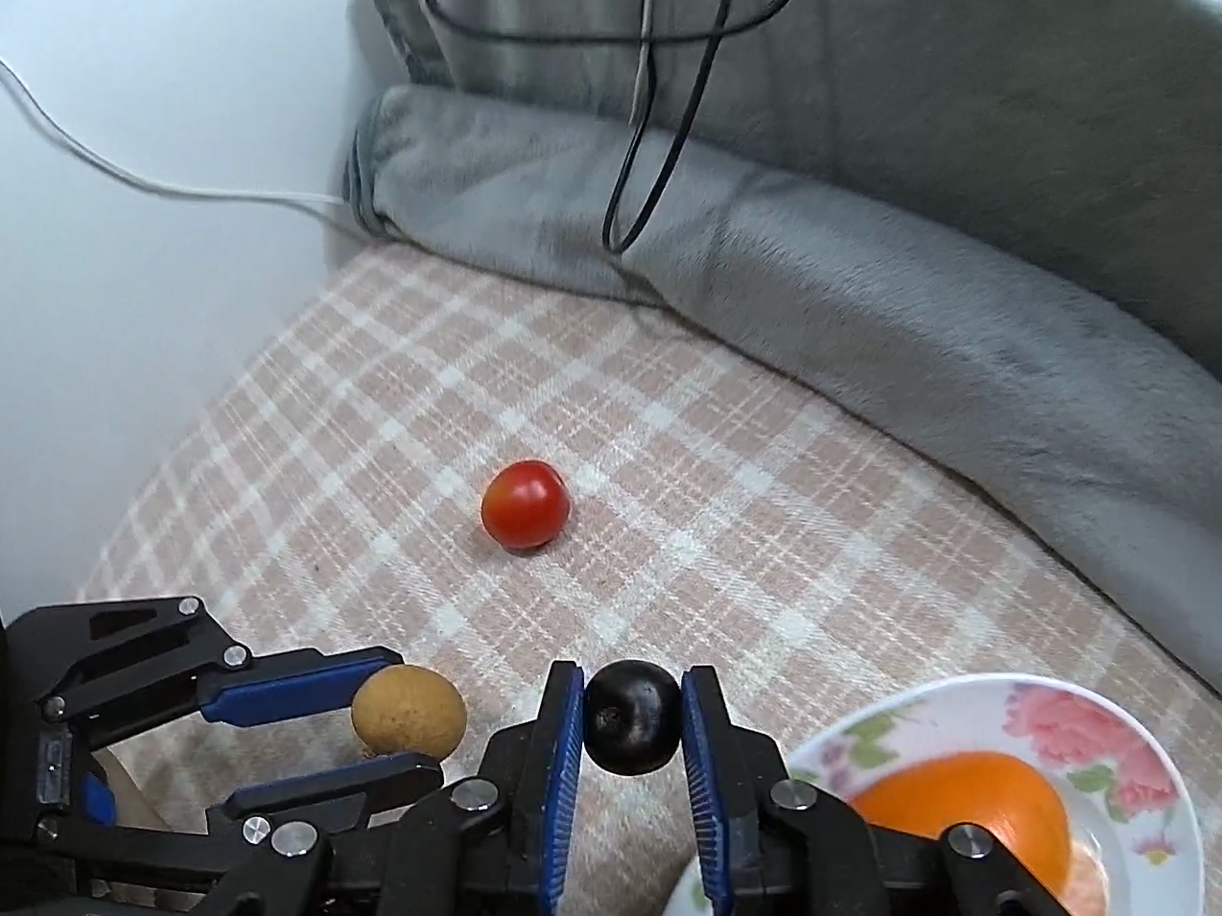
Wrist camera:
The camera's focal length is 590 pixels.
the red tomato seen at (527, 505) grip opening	3.5 cm
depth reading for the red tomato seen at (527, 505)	20.6 cm
